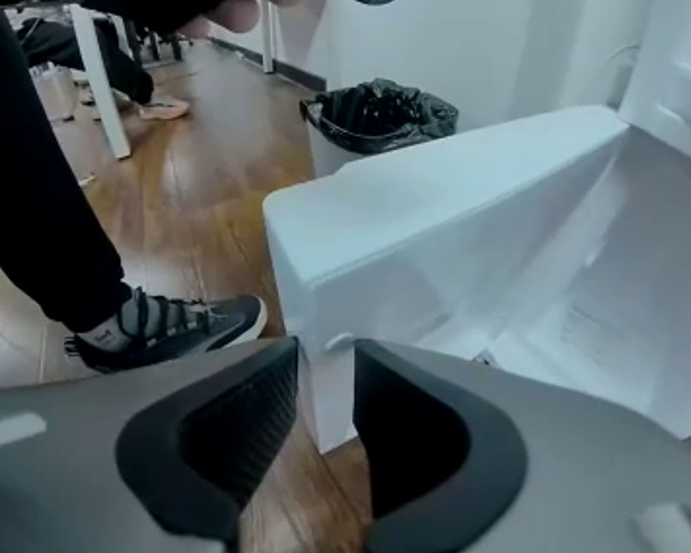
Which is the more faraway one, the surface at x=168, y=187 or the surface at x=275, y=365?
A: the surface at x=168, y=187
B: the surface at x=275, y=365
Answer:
A
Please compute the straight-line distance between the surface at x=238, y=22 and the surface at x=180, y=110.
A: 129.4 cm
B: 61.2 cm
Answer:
A
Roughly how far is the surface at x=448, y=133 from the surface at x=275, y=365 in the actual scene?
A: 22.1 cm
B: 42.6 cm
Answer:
B
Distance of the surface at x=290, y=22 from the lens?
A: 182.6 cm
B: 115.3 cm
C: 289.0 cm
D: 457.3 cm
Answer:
B
